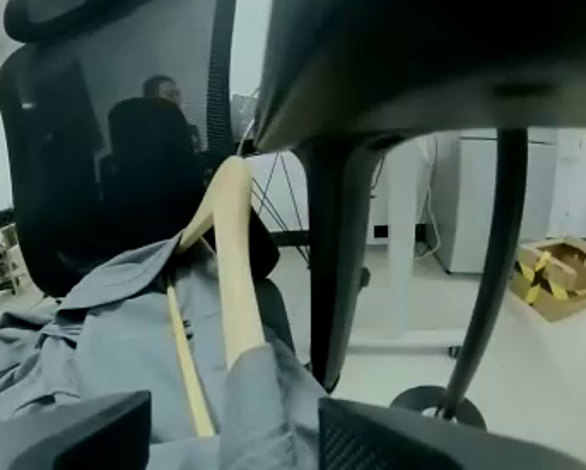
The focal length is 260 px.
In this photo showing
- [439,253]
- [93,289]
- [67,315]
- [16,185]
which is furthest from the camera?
[439,253]

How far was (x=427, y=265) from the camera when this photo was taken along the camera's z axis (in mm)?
1369

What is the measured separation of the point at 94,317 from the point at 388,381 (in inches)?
31.56

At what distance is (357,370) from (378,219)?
3.363 feet

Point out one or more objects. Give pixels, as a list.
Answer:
- hanger [233,269]

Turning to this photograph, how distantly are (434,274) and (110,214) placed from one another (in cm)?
140.7

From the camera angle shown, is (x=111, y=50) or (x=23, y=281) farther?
(x=23, y=281)

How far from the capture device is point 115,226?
352 mm

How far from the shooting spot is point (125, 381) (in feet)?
0.494

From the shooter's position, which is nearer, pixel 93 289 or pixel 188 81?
pixel 93 289

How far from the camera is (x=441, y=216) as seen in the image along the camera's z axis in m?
1.365

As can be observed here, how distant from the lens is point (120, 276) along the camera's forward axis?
0.282 meters

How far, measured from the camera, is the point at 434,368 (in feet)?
2.425

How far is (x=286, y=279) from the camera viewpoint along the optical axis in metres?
1.376

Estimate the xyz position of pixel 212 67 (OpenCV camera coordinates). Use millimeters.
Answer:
(-106, -251, 342)

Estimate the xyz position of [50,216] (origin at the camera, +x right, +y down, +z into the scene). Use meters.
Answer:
(-0.417, -0.050, 0.330)

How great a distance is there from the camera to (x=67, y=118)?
1.053 ft

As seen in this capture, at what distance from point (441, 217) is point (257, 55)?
1.432 metres
